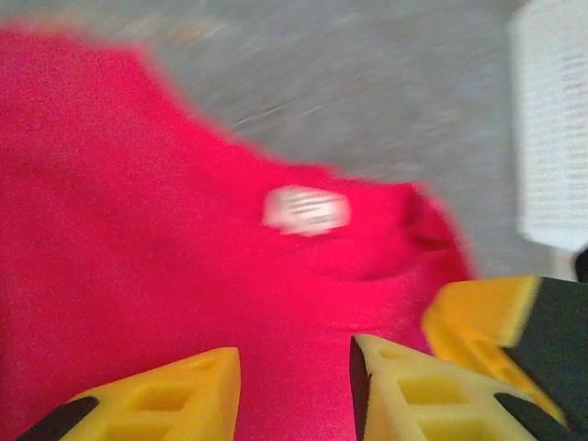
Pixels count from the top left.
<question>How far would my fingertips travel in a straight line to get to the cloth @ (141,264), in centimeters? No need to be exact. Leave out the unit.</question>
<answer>8</answer>
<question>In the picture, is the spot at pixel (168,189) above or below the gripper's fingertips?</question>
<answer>above</answer>
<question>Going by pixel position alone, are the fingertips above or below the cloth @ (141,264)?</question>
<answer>below</answer>
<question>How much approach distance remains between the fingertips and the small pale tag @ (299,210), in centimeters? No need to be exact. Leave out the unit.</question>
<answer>10</answer>
